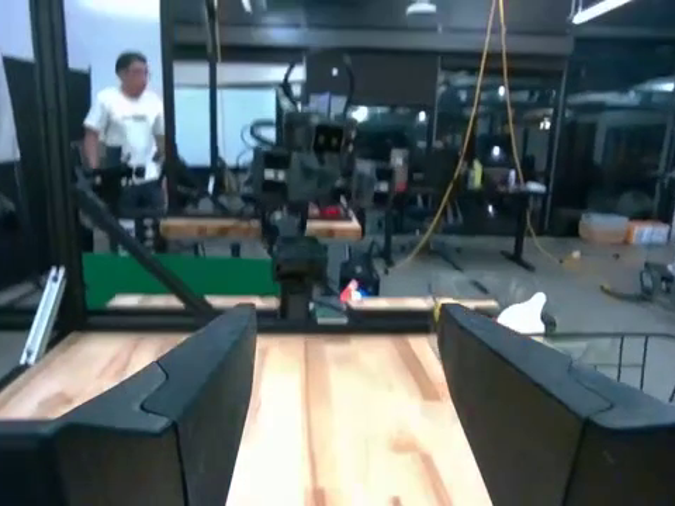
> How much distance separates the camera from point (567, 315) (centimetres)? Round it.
322
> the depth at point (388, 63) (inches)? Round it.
174
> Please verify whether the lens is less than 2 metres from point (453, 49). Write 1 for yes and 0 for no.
0
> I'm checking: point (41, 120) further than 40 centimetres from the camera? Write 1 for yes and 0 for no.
1
